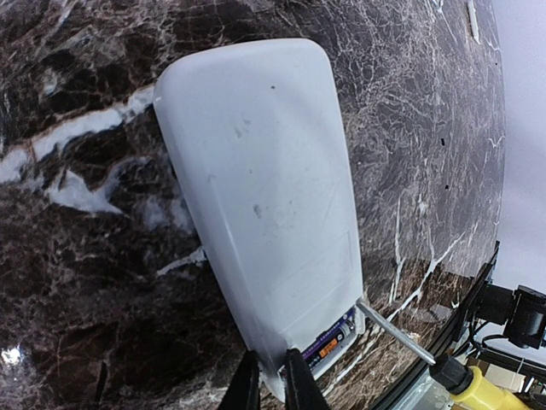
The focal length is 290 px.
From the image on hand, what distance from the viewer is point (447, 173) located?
0.670 ft

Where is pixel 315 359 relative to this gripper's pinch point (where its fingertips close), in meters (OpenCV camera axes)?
(0.019, 0.012, 0.021)

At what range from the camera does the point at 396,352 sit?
202mm

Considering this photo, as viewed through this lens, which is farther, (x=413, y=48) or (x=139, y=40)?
(x=413, y=48)

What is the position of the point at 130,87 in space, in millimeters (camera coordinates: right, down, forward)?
(-35, -31, 66)

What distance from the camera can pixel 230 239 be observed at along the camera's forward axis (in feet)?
0.231

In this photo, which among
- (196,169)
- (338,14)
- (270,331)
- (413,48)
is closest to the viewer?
(196,169)

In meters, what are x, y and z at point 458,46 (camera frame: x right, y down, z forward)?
(0.183, -0.151, 0.207)

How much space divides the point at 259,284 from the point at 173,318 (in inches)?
1.20

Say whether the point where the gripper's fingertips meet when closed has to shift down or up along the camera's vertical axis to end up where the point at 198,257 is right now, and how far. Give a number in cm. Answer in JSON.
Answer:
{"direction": "up", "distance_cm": 3.9}

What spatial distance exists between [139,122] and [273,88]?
1.41 inches

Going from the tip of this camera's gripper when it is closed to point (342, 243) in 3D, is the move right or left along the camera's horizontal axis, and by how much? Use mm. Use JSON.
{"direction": "right", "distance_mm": 24}

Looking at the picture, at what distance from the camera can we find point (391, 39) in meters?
0.132

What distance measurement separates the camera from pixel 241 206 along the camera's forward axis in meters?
0.070

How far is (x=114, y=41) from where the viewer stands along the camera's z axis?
0.061m

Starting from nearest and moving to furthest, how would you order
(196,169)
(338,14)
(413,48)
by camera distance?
(196,169)
(338,14)
(413,48)

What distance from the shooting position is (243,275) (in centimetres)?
7.5

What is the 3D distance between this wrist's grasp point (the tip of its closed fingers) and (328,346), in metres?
0.036

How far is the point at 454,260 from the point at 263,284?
26.8cm

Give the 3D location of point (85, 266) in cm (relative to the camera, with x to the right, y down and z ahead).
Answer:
(-4.7, 1.6, 6.6)

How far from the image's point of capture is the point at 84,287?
0.066m

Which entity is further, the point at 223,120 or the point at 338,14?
the point at 338,14

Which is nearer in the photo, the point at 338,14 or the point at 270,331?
the point at 270,331

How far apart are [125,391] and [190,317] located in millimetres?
36

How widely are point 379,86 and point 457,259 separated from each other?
0.237m

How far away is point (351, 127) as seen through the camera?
120mm

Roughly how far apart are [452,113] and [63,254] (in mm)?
264
